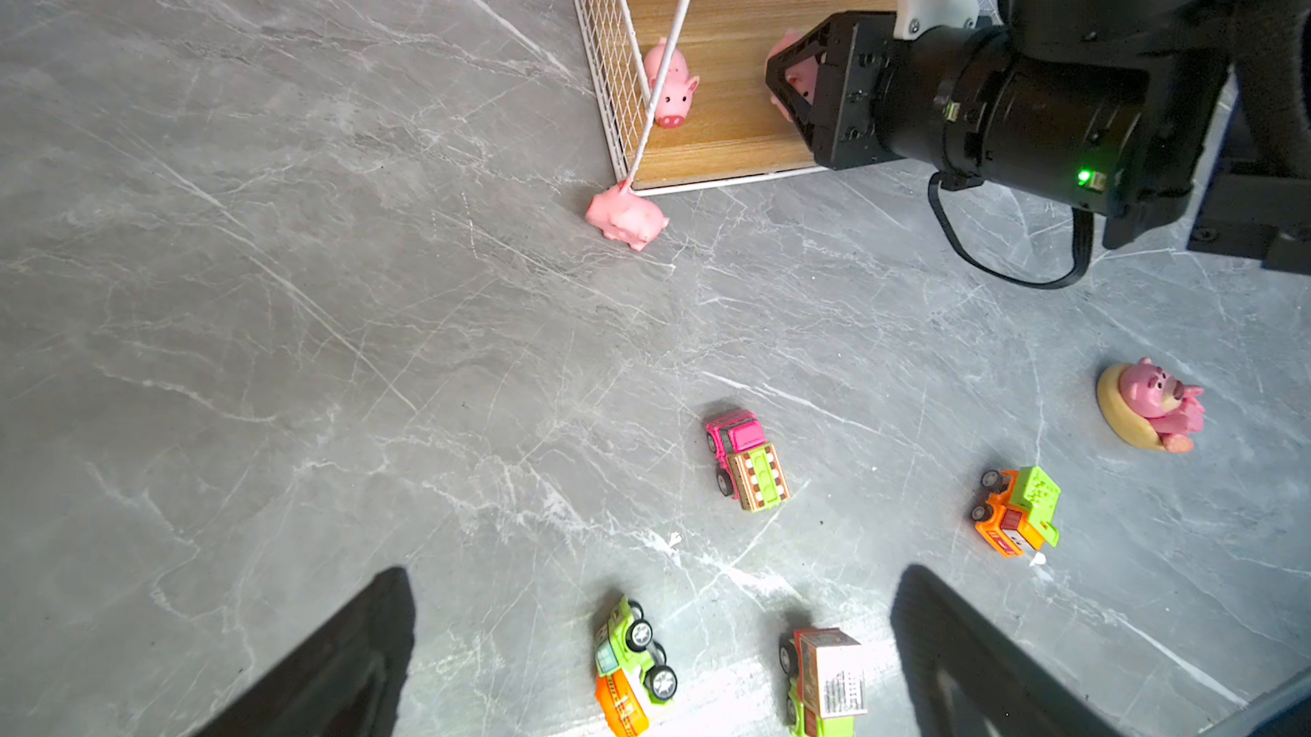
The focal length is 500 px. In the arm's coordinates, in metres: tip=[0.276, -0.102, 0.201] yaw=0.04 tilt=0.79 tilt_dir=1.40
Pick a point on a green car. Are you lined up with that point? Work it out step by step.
Green car: at (628, 651)
Where the gripper would land if it went straight down: (577, 522)
Gap right in the image ≈ 0.024 m
Gap up in the image ≈ -0.052 m
Image right, in the arm's axes = (cos(yaw), sin(yaw)) = (cos(0.04), sin(0.04)) = (0.999, 0.040)
Image up, in the arm's axes = (-sin(yaw), cos(yaw)) = (-0.040, 0.999)
Move = gap right × image right + gap up × image up = 0.024 × (0.999, 0.040) + (-0.052) × (-0.040, 0.999) = (0.026, -0.051) m
New position = tip + move = (0.276, -0.102) + (0.026, -0.051) = (0.302, -0.153) m
Distance to move = √(0.026² + (-0.051)²) = 0.057 m
Lined up (within 0.02 m)? 0.057 ≥ 0.02, so no
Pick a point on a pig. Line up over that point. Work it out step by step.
Pig: at (1155, 392)
Where the gripper would land if it went straight down: (577, 522)
Gap right in the image ≈ 0.388 m
Gap up in the image ≈ 0.073 m
Image right, in the arm's axes = (cos(yaw), sin(yaw)) = (cos(0.04), sin(0.04)) = (0.999, 0.040)
Image up, in the arm's axes = (-sin(yaw), cos(yaw)) = (-0.040, 0.999)
Move = gap right × image right + gap up × image up = 0.388 × (0.999, 0.040) + 0.073 × (-0.040, 0.999) = (0.385, 0.088) m
New position = tip + move = (0.276, -0.102) + (0.385, 0.088) = (0.661, -0.014) m
Distance to move = √(0.385² + 0.088²) = 0.395 m
Lined up before moving (within 0.02 m)? 0.395 ≥ 0.02, so no
